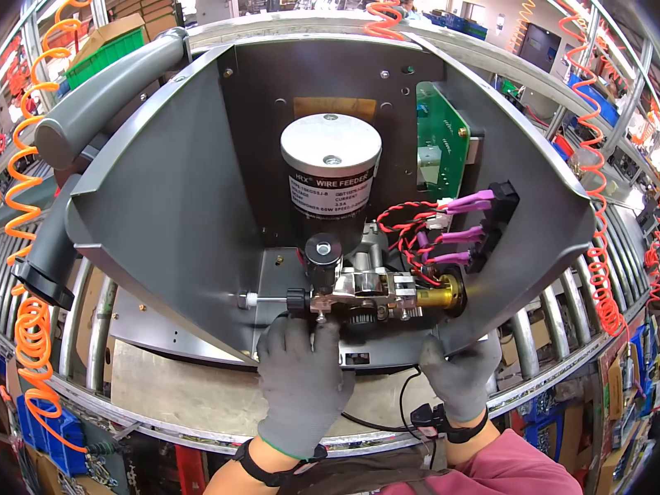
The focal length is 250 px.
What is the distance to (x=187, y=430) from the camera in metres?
0.311

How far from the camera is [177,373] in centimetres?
36.9

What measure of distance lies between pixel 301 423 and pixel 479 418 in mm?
222

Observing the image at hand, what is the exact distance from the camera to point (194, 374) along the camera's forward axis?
37.5 cm

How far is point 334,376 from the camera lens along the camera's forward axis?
0.209 metres

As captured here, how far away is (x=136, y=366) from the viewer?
357 mm

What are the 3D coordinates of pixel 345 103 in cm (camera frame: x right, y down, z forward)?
(1.2, -10.2, 16.0)

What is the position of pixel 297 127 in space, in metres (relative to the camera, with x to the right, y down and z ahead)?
(-0.020, -0.076, 0.148)

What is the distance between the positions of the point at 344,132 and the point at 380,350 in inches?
8.61

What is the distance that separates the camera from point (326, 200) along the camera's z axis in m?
0.150

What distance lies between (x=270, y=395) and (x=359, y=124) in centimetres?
24.1

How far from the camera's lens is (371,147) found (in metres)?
0.138

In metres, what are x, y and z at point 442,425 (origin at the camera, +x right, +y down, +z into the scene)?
(0.153, 0.240, 0.255)

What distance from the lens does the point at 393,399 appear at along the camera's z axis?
1.198 ft

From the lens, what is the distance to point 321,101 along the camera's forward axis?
0.518 ft
